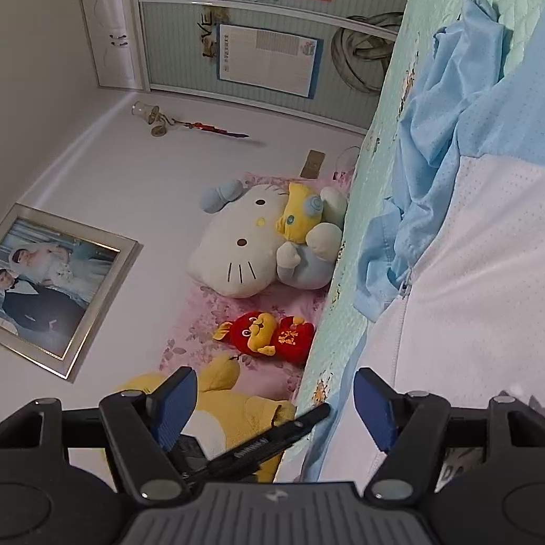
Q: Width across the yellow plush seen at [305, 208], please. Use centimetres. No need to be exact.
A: 13 cm
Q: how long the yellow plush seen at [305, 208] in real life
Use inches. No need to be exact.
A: 8 in
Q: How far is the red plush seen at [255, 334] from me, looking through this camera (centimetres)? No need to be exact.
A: 126 cm
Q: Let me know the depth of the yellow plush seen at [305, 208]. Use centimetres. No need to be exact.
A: 126 cm
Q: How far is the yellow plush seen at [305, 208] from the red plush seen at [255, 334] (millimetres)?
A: 436 mm
